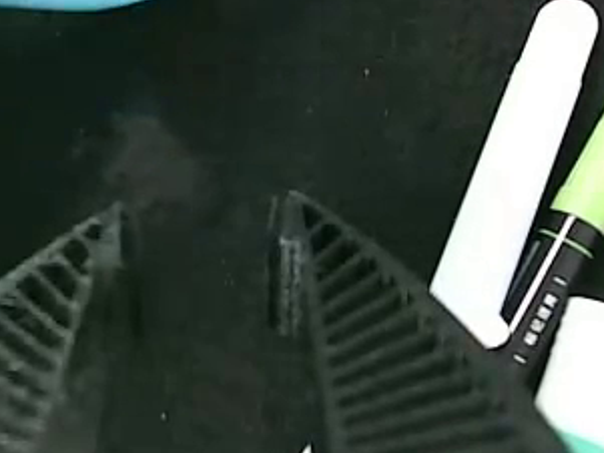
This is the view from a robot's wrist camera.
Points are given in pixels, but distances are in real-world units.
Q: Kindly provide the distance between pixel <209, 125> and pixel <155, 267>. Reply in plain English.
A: Somewhere around 3 centimetres.
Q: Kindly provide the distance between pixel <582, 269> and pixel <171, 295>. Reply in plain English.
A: Somewhere around 8 centimetres.
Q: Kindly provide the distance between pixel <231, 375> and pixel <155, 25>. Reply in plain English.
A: Somewhere around 7 centimetres.
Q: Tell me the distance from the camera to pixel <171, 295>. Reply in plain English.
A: Around 17 centimetres.
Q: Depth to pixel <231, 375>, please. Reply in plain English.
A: It's about 17 centimetres away.
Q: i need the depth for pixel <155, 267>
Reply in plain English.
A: Looks like 18 centimetres.
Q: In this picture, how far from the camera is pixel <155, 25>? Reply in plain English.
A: About 18 centimetres from the camera.
